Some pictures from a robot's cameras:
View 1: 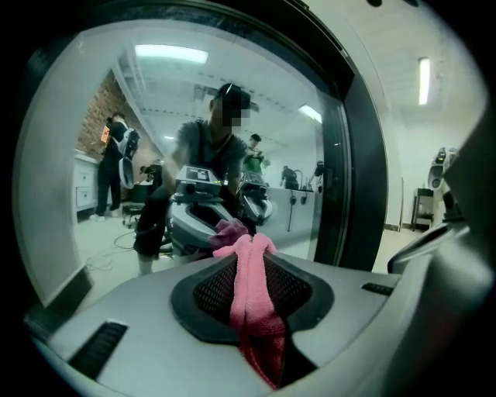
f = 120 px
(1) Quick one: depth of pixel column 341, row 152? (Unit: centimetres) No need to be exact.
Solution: About 28 centimeters from the camera.
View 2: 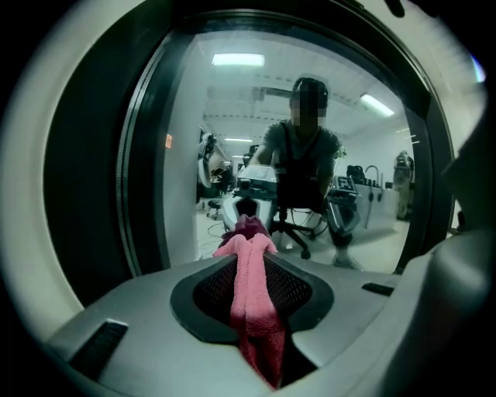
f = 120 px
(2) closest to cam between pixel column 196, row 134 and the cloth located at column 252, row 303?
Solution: That would be the cloth located at column 252, row 303.
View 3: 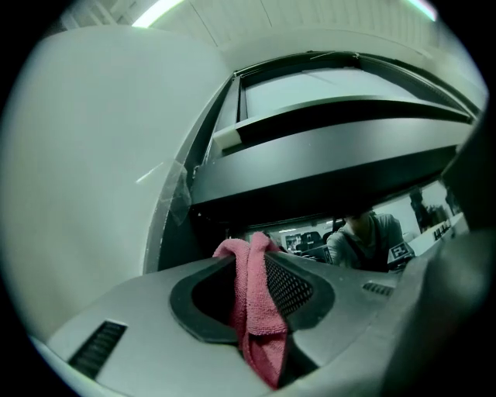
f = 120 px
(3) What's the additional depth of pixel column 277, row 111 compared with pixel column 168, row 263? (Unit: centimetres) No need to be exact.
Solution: 4 centimeters behind.
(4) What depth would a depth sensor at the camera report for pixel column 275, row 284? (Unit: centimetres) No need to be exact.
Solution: 8 centimeters, roughly.
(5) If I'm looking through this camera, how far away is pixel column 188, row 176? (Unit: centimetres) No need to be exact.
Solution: It's roughly 13 centimeters from the lens.
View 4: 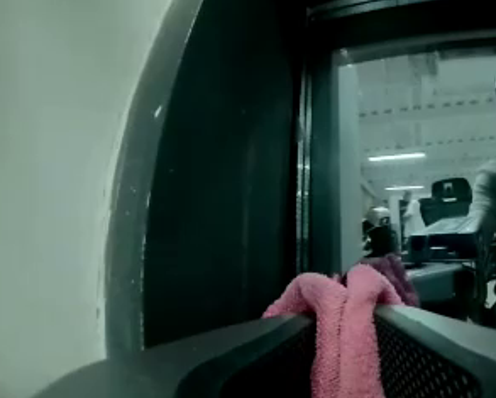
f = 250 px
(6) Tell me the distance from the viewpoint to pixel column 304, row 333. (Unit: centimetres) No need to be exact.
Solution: Looks like 8 centimeters.
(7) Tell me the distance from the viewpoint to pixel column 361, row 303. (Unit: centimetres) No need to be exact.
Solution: Around 9 centimeters.
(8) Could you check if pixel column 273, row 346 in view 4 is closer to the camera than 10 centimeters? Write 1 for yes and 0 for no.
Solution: 1
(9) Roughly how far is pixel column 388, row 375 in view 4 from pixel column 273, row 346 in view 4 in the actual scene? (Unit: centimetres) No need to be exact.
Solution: Around 5 centimeters.
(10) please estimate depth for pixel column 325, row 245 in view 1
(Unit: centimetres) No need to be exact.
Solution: Close to 31 centimeters.
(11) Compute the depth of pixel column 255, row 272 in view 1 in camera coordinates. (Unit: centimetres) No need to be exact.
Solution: Its depth is about 9 centimeters.
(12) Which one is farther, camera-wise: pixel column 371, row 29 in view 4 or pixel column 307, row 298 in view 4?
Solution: Pixel column 371, row 29 in view 4.
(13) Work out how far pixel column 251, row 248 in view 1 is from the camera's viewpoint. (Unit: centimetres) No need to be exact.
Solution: Maybe 10 centimeters.
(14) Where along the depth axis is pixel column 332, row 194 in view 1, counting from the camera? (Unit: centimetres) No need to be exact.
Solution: About 30 centimeters.
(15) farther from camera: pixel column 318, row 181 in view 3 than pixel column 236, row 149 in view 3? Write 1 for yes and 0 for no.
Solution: 0
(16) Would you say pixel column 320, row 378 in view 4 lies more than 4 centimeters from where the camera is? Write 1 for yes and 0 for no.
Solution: 1
